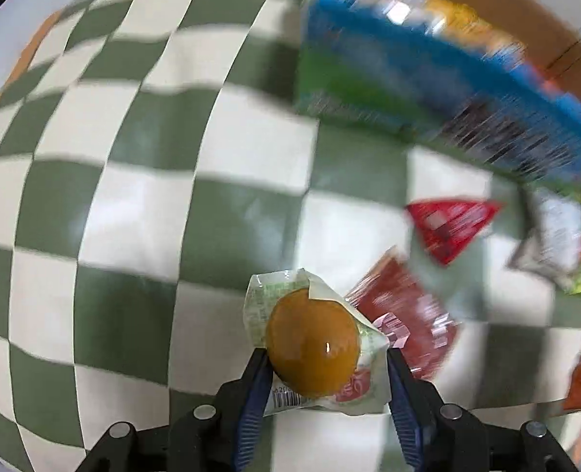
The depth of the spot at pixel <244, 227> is 208mm.
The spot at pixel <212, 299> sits 191mm from the camera.
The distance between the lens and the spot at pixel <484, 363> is 196mm.
